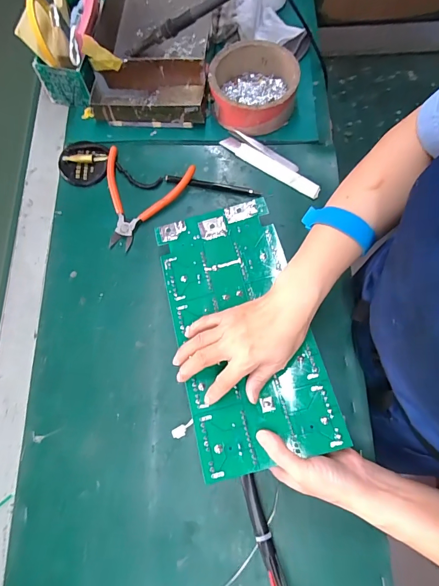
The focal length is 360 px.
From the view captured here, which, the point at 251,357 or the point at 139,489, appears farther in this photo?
the point at 139,489

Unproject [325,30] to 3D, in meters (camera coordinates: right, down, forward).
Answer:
(0.335, -0.833, 1.132)

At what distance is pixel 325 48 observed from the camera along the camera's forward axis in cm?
119.5

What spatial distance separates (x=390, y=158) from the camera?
1.033 feet

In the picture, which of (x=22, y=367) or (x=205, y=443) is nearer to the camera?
(x=205, y=443)

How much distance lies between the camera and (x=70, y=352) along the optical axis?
1.424ft

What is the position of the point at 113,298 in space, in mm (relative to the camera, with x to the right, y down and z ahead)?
(-134, 7, 454)

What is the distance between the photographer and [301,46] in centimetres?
53.9

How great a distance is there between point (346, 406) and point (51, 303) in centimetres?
37.5

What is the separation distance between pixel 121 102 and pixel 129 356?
1.226 ft

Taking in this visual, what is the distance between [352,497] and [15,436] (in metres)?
0.358

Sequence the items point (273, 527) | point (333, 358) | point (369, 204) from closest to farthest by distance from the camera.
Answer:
point (369, 204), point (273, 527), point (333, 358)

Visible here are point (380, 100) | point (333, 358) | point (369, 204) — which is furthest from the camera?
point (380, 100)

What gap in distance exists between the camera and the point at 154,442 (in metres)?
0.405

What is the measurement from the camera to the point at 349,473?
317mm

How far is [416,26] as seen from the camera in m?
1.168

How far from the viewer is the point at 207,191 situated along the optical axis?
49.4cm

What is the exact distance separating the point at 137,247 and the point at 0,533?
349 millimetres

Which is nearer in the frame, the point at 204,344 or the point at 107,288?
the point at 204,344

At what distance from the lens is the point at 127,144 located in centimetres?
51.4

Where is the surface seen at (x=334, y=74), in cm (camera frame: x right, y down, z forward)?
(39.6, -75.2, 122.8)

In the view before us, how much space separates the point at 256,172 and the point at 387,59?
1.143m

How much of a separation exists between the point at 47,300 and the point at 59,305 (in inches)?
0.62
